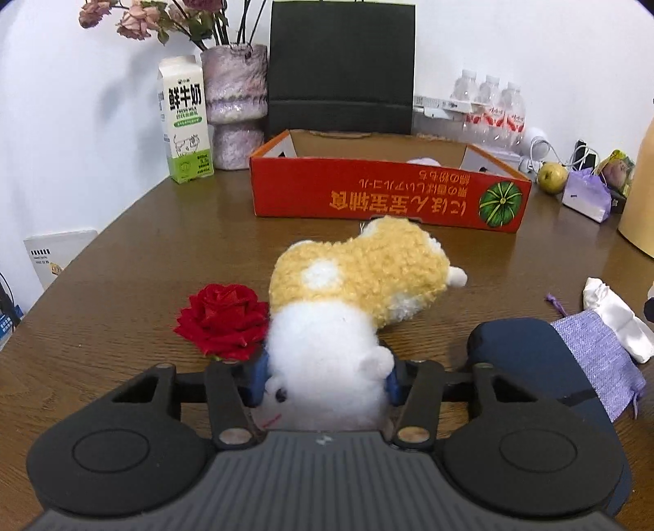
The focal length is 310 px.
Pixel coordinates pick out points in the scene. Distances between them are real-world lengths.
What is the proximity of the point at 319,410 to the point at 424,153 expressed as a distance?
497 mm

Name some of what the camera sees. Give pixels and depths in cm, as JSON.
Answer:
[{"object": "open red cardboard box", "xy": [368, 196], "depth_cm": 31.6}, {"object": "navy zip case", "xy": [531, 360], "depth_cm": 12.6}, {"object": "brown table", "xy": [163, 253], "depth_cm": 28.0}, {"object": "milk carton", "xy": [186, 122], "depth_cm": 43.5}]

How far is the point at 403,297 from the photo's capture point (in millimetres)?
149

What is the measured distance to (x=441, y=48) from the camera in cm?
48.8

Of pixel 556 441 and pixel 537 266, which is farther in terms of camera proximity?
pixel 537 266

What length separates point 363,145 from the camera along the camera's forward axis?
0.493m

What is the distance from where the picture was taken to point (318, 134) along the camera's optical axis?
48.9cm

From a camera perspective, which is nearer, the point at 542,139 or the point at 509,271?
the point at 509,271

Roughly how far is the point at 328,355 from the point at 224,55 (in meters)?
0.516

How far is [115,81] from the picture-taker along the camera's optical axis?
19.15 inches

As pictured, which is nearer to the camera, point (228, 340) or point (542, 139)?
point (228, 340)

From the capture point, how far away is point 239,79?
1.405ft

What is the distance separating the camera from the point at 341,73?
0.441 metres

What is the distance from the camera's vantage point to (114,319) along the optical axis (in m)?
0.197

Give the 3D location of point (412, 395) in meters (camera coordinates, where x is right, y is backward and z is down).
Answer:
(0.024, -0.078, 0.035)

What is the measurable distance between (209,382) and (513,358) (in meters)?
0.140

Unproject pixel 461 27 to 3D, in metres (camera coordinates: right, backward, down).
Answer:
(0.296, -0.451, -0.531)

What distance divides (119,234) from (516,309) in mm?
437
